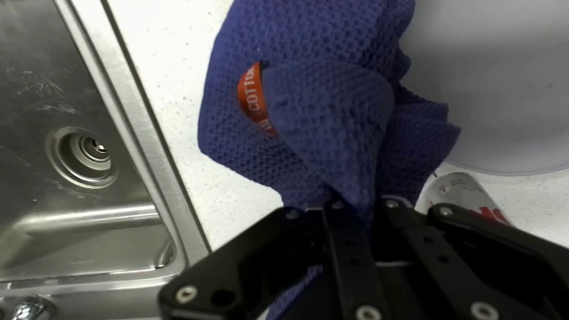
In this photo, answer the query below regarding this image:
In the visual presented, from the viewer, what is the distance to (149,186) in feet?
1.27

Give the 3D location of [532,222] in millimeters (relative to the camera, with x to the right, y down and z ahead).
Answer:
(288, 77, 382)

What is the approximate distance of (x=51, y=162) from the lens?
544mm

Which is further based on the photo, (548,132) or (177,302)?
(548,132)

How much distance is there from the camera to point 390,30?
0.481 feet

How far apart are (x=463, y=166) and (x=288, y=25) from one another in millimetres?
266

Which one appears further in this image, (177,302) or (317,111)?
(317,111)

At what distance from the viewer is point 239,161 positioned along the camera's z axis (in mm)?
154

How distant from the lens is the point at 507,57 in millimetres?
288

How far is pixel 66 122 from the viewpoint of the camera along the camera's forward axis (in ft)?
1.65

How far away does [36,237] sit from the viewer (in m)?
0.59

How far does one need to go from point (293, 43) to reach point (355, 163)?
62mm

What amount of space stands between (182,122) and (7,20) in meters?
0.31

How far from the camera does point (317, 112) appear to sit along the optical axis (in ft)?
0.42

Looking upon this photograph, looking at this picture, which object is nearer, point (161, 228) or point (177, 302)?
point (177, 302)

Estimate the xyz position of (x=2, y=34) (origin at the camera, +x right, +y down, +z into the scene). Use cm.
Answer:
(-38.5, -16.4, 43.8)

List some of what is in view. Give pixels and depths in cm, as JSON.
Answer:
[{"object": "can", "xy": [462, 191], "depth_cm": 32.3}, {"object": "grey plate", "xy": [493, 106], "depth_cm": 31.1}]

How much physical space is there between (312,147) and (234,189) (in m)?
0.27
